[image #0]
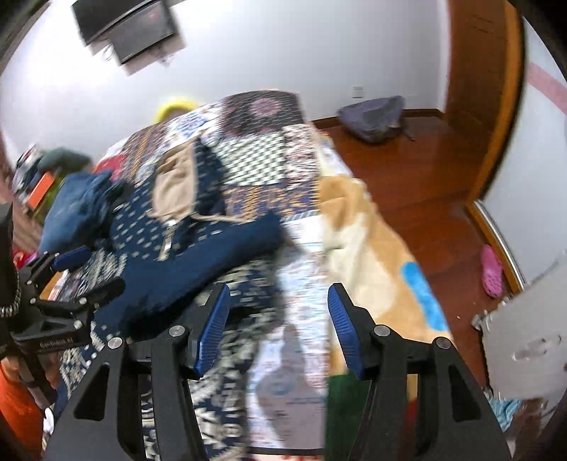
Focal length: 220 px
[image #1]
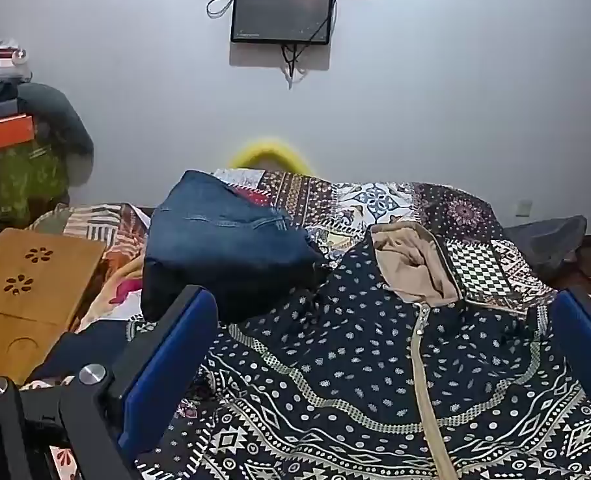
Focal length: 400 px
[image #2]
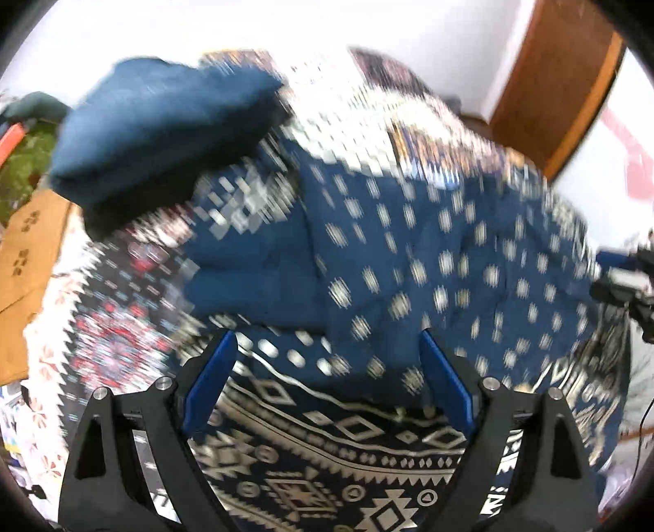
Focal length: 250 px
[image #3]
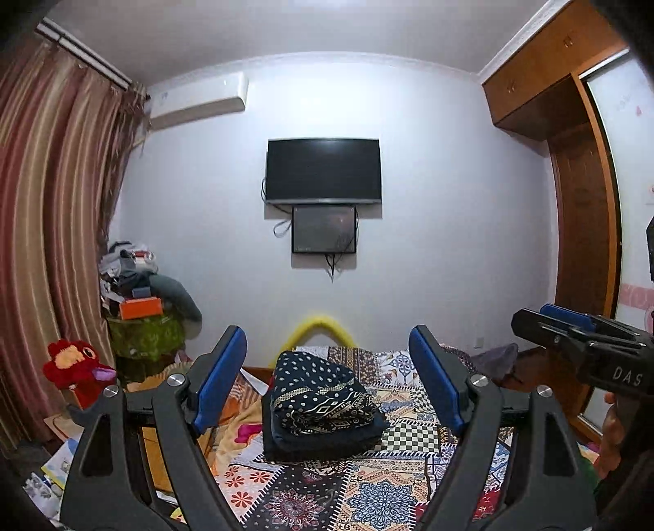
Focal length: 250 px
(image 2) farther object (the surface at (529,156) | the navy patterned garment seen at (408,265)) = the surface at (529,156)
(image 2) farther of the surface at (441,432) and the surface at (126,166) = the surface at (126,166)
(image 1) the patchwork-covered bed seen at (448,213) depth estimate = 917 millimetres
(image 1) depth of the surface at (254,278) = 534 millimetres
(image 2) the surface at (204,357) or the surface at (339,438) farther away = the surface at (339,438)
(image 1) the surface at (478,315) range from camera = 531 millimetres
